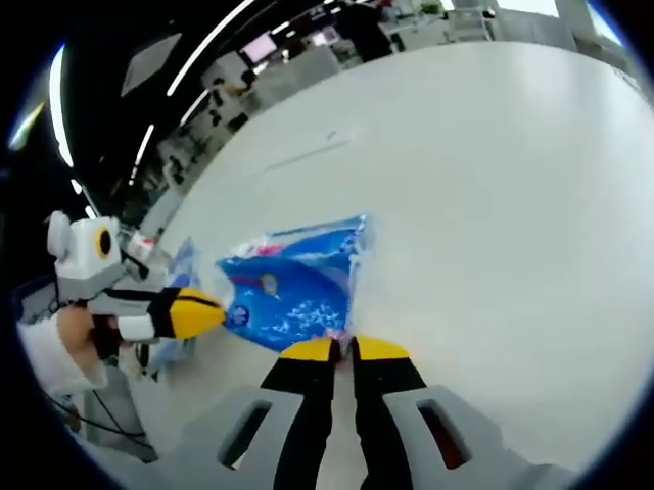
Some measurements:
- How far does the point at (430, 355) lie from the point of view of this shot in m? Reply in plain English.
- The depth is 0.096 meters.
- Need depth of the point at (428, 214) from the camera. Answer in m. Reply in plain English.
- Its depth is about 0.146 meters.
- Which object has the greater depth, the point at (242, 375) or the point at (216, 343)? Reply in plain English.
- Farther: the point at (216, 343)
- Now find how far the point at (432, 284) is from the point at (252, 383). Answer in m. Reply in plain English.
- Straight line: 0.152 meters.
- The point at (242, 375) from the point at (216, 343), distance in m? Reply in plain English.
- Best guess: 0.056 meters.
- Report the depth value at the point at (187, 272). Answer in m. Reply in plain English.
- 0.271 meters or so.
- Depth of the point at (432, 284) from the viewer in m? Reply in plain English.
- That's 0.118 meters.
